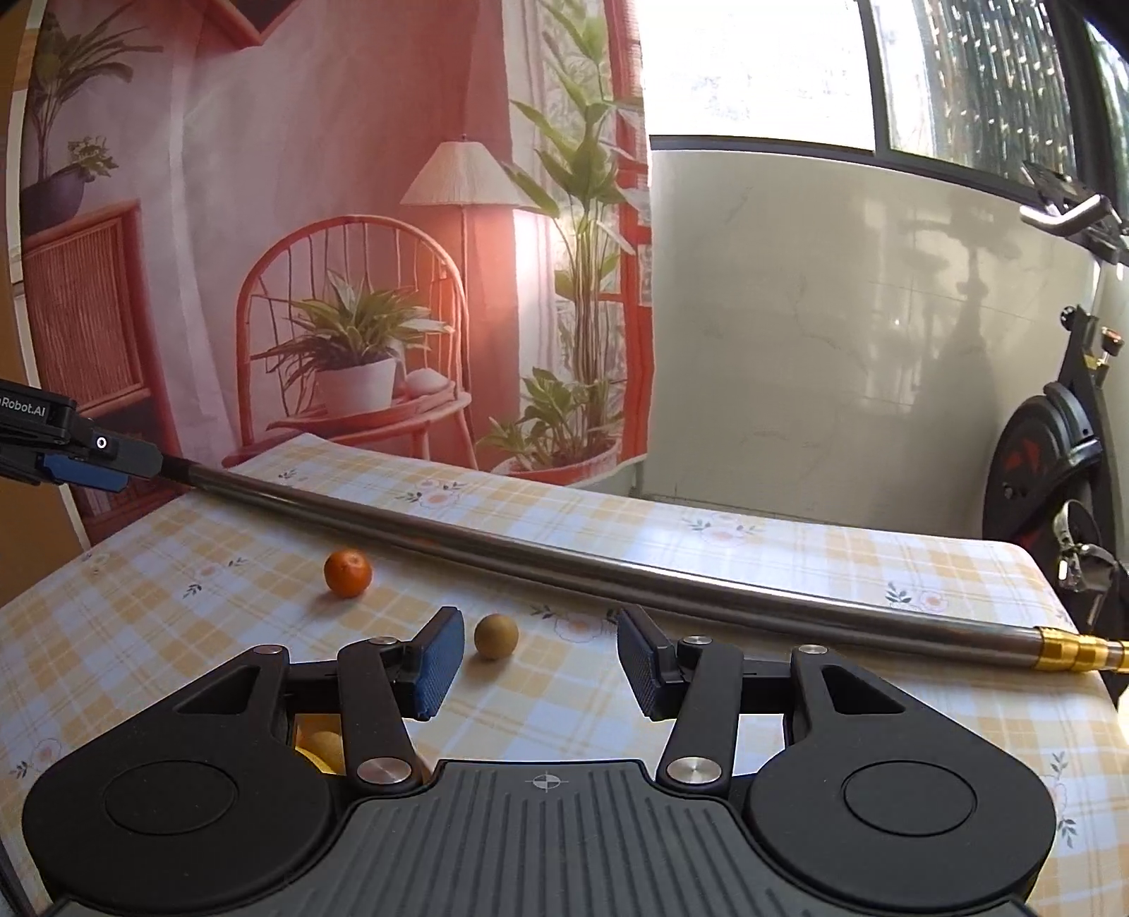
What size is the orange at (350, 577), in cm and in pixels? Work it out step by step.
Real span ~ 3.6 cm
Edges: (333, 552), (361, 593)
Span in the image = sqrt((361 - 333)**2 + (593 - 552)**2) = 50 px
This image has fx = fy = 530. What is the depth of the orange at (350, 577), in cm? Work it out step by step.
Depth = focal length * real span / span in the image = 530 * 3.6 / 50 = 38.2 cm
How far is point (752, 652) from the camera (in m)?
0.300
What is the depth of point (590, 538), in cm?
43.4
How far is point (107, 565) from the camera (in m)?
0.396
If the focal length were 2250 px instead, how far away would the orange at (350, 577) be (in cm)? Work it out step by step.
Depth = focal length * real span / span in the image = 2250 * 3.6 / 50 = 162.0 cm
